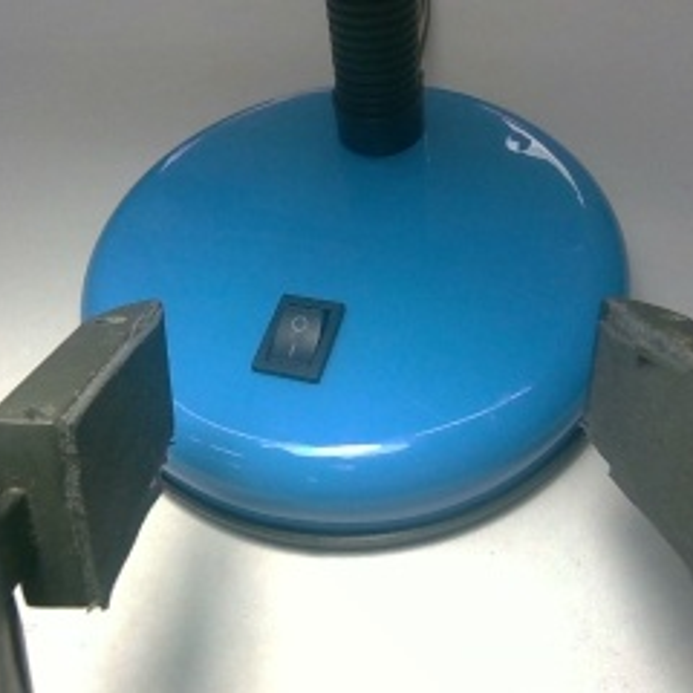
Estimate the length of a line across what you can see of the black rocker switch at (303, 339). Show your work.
True size ≈ 1.4 cm
Opposite edges: (270, 328), (330, 348)
Size in pixels = √((330 − 270)² + (348 − 328)²) = 63 px
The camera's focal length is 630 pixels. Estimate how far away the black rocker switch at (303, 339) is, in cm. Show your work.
Distance from the camera = focal length × true size ÷ size in pixels = 630 × 1.4 ÷ 63 = 14.0 cm
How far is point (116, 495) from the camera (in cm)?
7.9
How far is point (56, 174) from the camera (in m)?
0.22
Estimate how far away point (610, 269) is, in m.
0.14
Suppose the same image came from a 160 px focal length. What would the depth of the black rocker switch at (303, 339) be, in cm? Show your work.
Distance from the camera = focal length × true size ÷ size in pixels = 160 × 1.4 ÷ 63 = 3.6 cm
